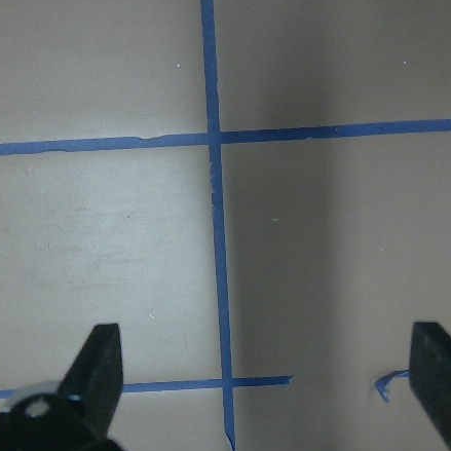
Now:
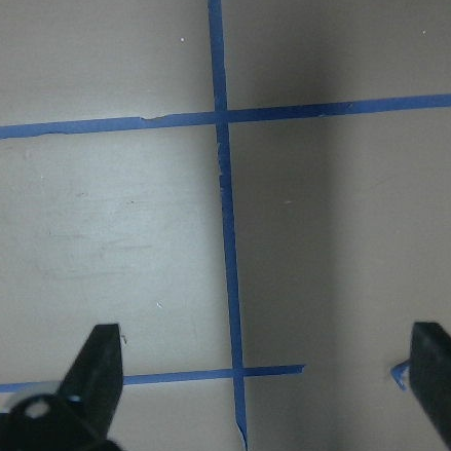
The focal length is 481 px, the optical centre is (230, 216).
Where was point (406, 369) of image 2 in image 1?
[390, 381]
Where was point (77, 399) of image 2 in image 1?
on the gripper
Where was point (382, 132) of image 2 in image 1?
[366, 154]
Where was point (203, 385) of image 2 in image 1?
[194, 395]
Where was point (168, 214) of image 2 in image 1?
[163, 229]
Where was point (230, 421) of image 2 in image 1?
[219, 431]
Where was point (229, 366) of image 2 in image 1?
[219, 376]
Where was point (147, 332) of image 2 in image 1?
[140, 342]
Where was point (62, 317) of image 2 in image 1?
[58, 327]
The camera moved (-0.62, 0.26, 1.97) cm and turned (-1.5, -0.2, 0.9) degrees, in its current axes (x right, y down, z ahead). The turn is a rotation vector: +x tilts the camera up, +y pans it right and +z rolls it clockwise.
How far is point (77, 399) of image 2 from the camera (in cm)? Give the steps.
In image 1: it moves with the camera, so can't triangulate
Estimated depth ≈ 10.9 cm
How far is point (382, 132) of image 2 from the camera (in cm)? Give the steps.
In image 1: (366, 154)
Lens distortion: small
Without the rotation = (366, 154) rotated by (1.5, 0.2, -0.9) degrees = (367, 139)
Parallax in x = 367 - 382 = -15 px
Pixels from centre = 367 - 230 = 137 px
Depth = (focal length × move right - pixels from centre × move ahead) / parallax = (481 × (-0.62) - 137 × 1.97) / (-15) = (-298.22 - 269.89) / (-15) = -568.11 / (-15) = 37.9 cm
